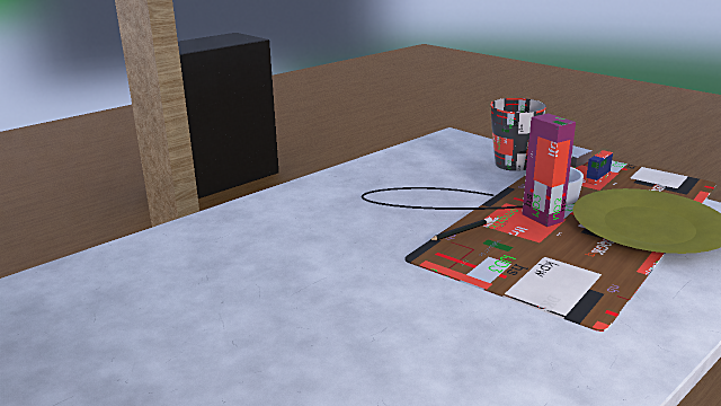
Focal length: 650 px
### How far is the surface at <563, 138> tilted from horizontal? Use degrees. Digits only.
90

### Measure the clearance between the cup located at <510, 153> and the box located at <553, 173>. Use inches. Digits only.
6.0

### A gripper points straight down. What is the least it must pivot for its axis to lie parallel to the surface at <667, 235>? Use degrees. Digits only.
90

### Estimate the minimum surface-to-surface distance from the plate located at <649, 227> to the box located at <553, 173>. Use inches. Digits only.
0.5

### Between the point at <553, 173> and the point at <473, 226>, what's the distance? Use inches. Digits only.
5.5

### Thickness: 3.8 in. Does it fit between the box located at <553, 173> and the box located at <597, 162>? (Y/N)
Y

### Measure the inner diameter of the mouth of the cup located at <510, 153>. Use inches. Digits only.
3.7

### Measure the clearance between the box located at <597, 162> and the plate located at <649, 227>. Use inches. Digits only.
2.1

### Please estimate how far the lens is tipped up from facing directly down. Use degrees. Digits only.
66

